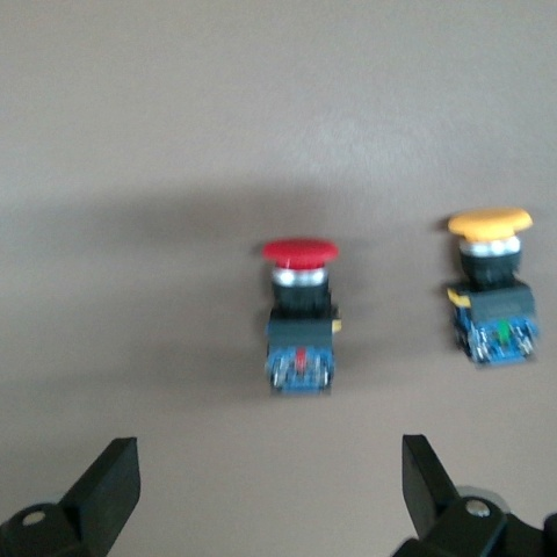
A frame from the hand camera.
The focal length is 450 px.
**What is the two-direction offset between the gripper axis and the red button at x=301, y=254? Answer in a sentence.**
The in-plane displacement from the gripper axis to the red button at x=301, y=254 amounts to 1.2 centimeters to the right and 6.5 centimeters up.

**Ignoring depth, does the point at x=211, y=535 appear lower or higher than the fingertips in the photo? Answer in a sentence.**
The point at x=211, y=535 is lower in the photo.

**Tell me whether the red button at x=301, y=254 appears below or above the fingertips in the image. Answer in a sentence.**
The red button at x=301, y=254 appears above the fingertips in the image.

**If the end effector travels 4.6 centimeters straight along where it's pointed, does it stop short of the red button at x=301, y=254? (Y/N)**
Y

